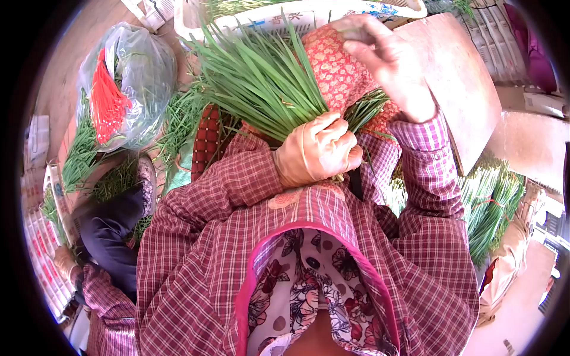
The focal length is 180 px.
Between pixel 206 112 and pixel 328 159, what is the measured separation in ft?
1.028

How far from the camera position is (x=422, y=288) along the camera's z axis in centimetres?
13.5

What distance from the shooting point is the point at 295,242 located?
194 mm

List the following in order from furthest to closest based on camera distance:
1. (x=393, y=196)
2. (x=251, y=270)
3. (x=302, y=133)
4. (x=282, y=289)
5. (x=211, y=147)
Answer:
(x=393, y=196)
(x=211, y=147)
(x=302, y=133)
(x=282, y=289)
(x=251, y=270)

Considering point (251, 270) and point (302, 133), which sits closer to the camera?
point (251, 270)

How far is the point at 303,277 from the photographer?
0.148m

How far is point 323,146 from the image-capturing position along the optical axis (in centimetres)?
20.8

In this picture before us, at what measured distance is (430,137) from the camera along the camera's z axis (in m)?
0.160

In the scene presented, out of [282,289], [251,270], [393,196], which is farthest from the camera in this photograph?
[393,196]

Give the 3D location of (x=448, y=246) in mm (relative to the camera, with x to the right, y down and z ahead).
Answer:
(188, 78, 163)

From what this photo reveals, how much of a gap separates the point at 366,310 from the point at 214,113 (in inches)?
17.09

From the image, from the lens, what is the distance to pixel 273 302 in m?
0.127

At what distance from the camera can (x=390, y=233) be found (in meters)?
0.297

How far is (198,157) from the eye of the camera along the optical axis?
375mm

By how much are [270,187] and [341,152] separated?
106 mm

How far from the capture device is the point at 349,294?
13.4 cm

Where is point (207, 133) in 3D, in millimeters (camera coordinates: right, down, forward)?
(-205, -116, 361)

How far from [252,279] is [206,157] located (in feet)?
1.160

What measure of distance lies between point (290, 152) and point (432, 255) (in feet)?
0.752

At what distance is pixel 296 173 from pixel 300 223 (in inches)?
5.06

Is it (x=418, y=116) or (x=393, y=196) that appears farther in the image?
(x=393, y=196)

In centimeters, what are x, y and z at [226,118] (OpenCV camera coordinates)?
(-16.2, -14.9, 36.9)

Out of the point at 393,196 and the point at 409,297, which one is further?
the point at 393,196
